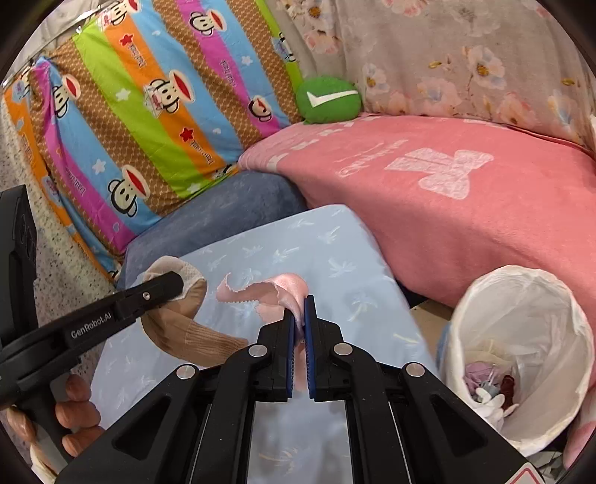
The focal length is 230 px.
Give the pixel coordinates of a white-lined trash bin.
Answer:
(522, 354)

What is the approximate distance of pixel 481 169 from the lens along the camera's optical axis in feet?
1.228

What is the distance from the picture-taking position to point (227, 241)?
1.809 ft

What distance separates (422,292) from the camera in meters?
0.456

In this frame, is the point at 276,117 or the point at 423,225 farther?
the point at 276,117

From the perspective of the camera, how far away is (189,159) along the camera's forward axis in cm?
89.2

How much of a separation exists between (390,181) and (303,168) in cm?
32.1

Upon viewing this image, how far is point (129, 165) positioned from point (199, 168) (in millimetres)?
339

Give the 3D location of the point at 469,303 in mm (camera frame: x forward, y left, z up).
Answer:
(223, -209, -65)

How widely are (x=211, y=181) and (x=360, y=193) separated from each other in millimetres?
804

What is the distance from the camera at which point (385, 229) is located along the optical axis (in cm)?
48.0

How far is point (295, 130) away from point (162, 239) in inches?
32.61

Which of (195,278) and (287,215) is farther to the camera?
(287,215)

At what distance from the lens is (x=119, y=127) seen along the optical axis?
61.7 centimetres

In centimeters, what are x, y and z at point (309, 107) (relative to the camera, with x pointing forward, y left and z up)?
(107.3, -5.4, 76.8)

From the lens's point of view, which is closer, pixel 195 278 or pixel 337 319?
pixel 195 278

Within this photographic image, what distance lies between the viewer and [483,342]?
0.983 ft

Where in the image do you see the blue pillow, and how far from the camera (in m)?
(335, 261), 0.385 m

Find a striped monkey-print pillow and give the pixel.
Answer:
(149, 112)

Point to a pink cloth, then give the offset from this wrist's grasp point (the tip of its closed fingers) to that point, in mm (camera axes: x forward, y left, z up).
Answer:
(268, 294), offset (0, 19, 11)

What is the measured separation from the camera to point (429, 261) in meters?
0.408
